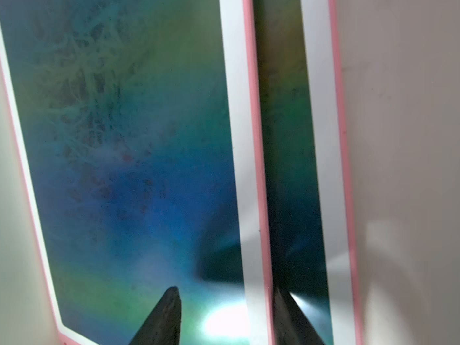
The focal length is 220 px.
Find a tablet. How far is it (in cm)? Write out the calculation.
Position in the image: (309, 192)
Edges: (267, 188), (349, 181)
Size in pixels = sqrt((349 - 267)**2 + (188 - 181)**2) = 82 px
True size ~ 3.0 cm
Depth = focal length * true size / size in pixels = 220 * 3.0 / 82 = 8.0 cm
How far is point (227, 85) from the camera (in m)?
0.087
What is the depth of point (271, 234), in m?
0.093
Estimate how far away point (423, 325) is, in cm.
8.3
